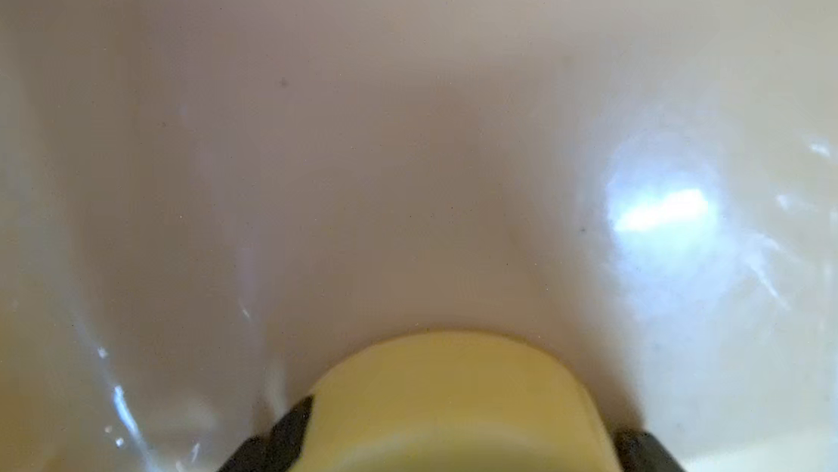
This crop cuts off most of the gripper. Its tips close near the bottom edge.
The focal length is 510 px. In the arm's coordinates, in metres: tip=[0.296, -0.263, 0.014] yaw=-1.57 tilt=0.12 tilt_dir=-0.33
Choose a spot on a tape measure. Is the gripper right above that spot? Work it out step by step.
Tape measure: at (443, 471)
Where the gripper would land: (438, 468)
Gap right in the image ≈ 0.000 m
Gap up in the image ≈ 0.025 m
Image right, in the arm's axes = (cos(yaw), sin(yaw)) = (cos(-1.57), sin(-1.57)) = (0.001, -1.000)
Image up, in the arm's axes = (-sin(yaw), cos(yaw)) = (1.000, 0.001)
Move = gap right × image right + gap up × image up = 0.000 × (0.001, -1.000) + 0.025 × (1.000, 0.001) = (0.025, 0.000) m
Goal = tip + move = (0.296, -0.263) + (0.025, 0.000) = (0.321, -0.263) m
Length of the move = √(0.025² + 0.000²) = 0.025 m
Lined up (within 0.02 m)? 0.025 ≥ 0.02, so no
